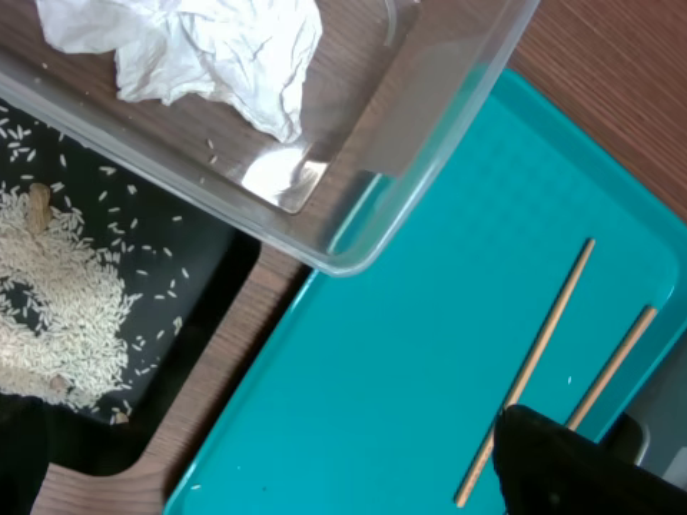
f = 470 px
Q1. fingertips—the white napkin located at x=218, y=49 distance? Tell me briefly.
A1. 227 mm away.

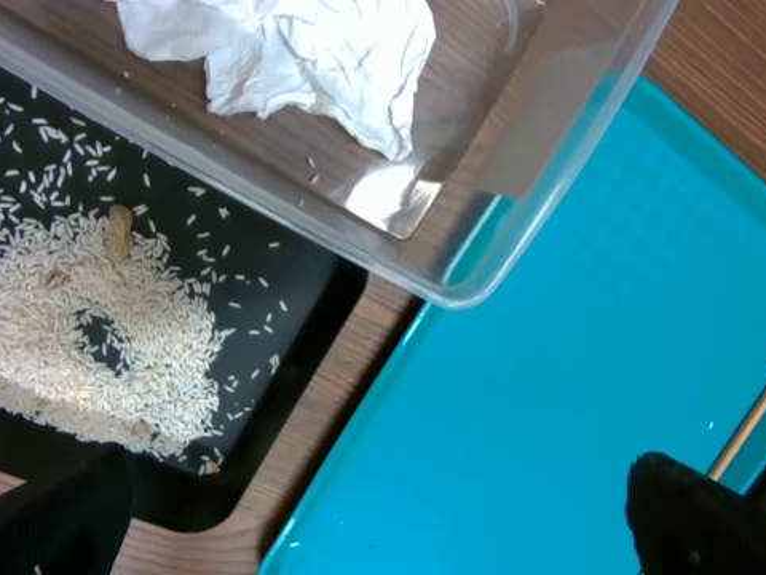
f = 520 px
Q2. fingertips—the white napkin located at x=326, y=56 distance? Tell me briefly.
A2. 228 mm away.

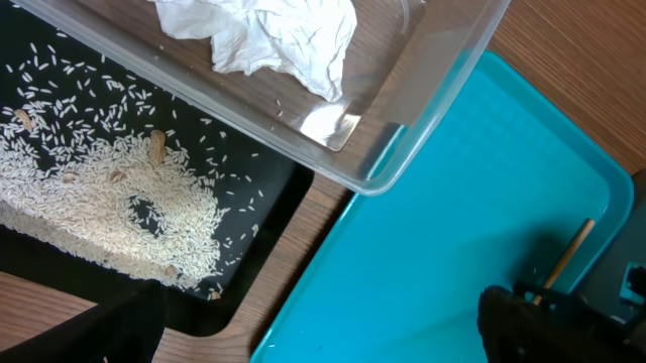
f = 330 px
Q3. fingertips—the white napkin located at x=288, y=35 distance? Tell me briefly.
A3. 228 mm away.

